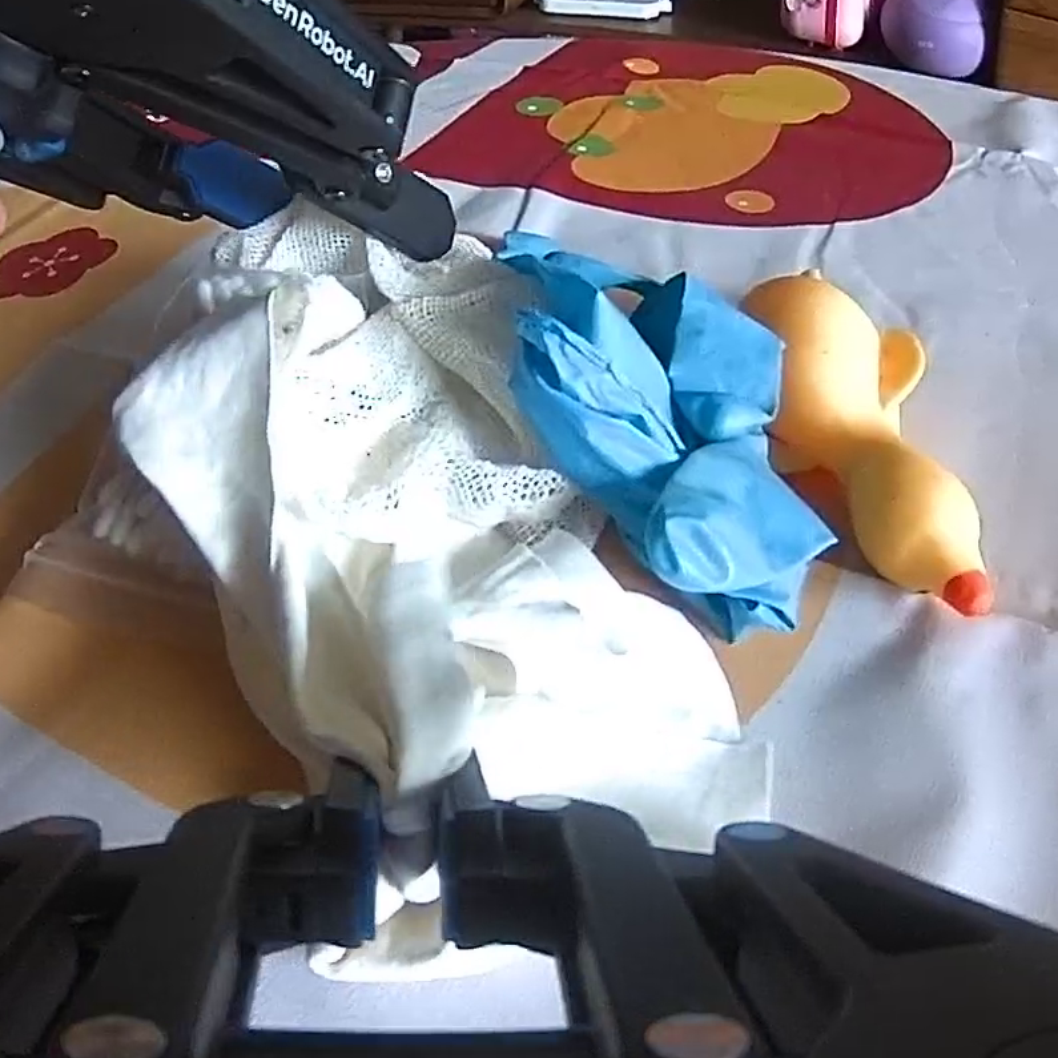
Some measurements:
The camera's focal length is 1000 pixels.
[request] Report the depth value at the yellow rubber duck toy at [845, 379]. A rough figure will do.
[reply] around 8 inches
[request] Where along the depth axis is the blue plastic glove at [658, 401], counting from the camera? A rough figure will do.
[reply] around 7 inches
